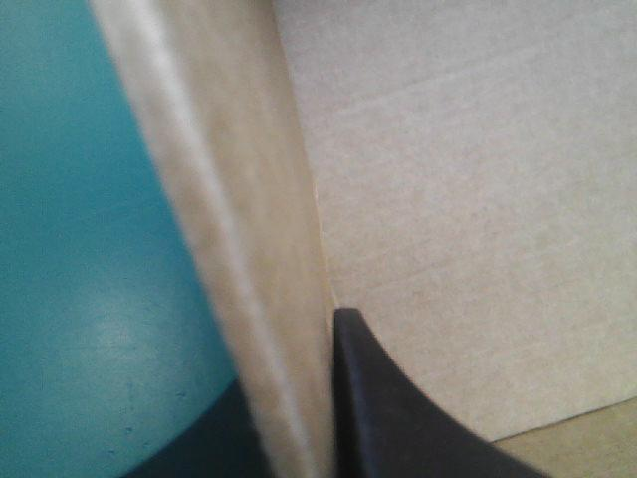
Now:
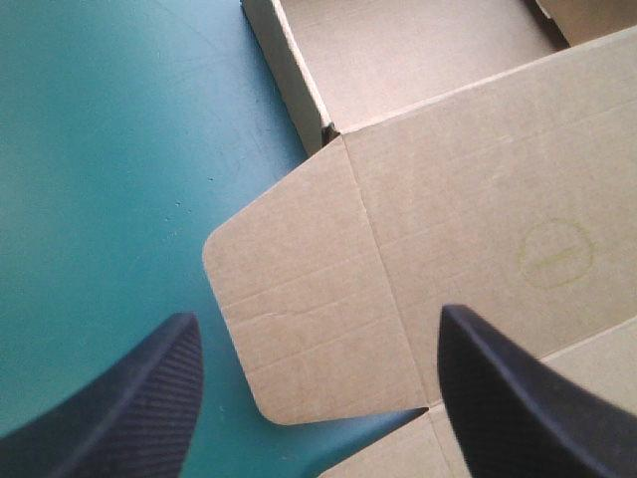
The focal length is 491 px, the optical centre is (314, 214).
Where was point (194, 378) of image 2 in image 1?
on the gripper
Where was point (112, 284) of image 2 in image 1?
out of view
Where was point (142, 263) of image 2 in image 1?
out of view
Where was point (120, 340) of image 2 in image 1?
out of view
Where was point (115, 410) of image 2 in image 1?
on the gripper
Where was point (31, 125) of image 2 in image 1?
out of view
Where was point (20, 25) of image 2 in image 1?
out of view
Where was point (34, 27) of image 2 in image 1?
out of view
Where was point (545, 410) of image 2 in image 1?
on the gripper
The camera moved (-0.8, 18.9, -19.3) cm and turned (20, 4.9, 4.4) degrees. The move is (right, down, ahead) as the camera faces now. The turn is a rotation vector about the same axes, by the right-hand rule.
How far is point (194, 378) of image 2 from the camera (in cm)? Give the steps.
Match in image 1: it moves with the camera, so can't triangulate
Depth by eye ~ 11.3 cm
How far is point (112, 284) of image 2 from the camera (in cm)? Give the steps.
Match in image 1: out of view, so can't triangulate
Depth by eye ~ 34.6 cm
